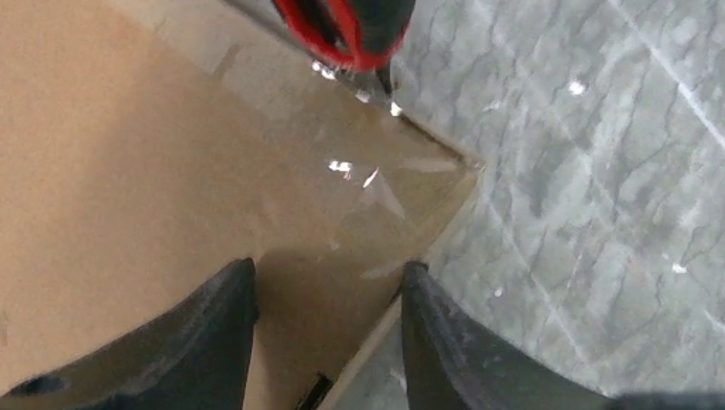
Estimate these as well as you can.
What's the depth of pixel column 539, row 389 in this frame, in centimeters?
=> 7.3 centimeters
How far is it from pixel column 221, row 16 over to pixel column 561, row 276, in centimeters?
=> 13.5 centimeters
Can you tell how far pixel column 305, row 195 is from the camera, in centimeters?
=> 15.2 centimeters
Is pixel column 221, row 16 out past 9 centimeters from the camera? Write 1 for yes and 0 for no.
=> 1
